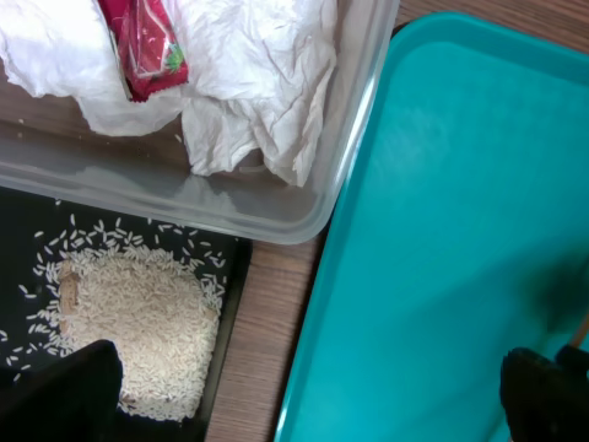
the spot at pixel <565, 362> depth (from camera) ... 26.3 centimetres
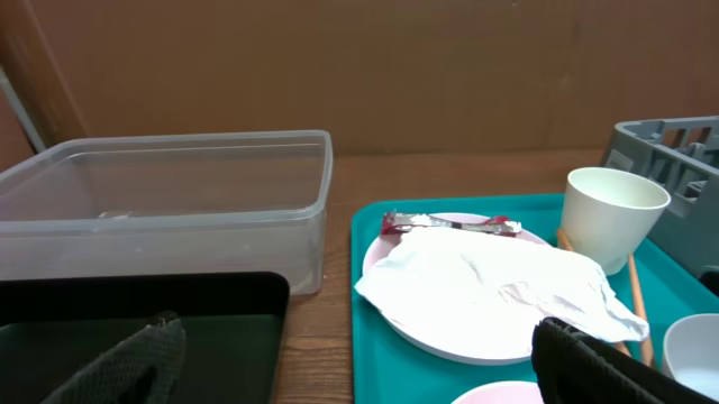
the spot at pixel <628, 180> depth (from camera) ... 33.3 centimetres
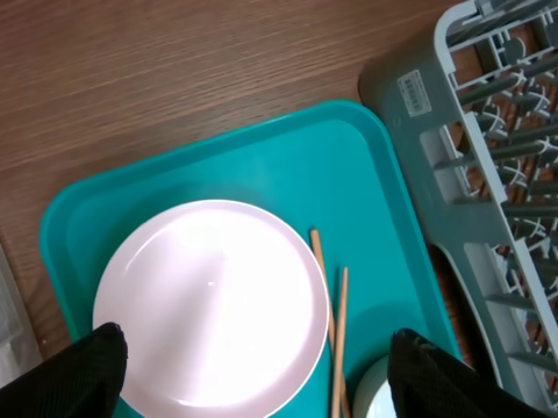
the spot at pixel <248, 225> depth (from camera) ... 32.2 centimetres
